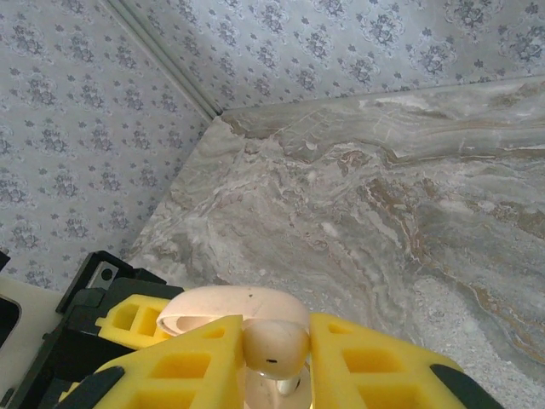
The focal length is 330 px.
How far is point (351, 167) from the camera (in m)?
0.502
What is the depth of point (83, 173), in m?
0.654
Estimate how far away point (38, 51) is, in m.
0.580
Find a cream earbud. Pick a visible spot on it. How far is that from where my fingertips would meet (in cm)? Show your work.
Where the fingertips would meet: at (277, 330), depth ≈ 9.4 cm
Cream earbud: at (275, 345), depth ≈ 8.2 cm
Ahead = object depth - fingertip depth = 8.2 - 9.4 = -1.2 cm
Right of the fingertips ≈ -0.1 cm
Down from the fingertips ≈ 0.0 cm
Straight-line distance = √(ahead² + right² + down²) = √((-1.2)² + (-0.1)² + 0.0²) = 1.2 cm
